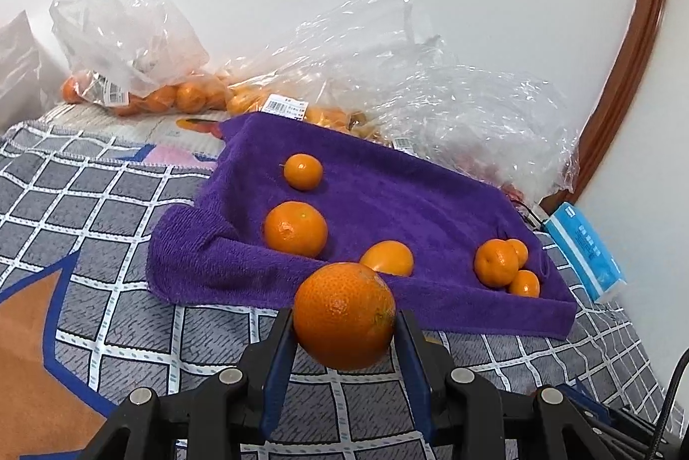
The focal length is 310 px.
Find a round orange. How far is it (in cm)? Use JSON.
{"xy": [343, 308], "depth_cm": 9.9}
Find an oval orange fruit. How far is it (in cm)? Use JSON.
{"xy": [496, 258], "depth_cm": 24.3}
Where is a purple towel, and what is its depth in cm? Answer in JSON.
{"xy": [206, 255], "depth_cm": 13.5}
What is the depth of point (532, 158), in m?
0.464
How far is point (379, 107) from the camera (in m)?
0.377
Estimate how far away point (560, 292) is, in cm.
25.7
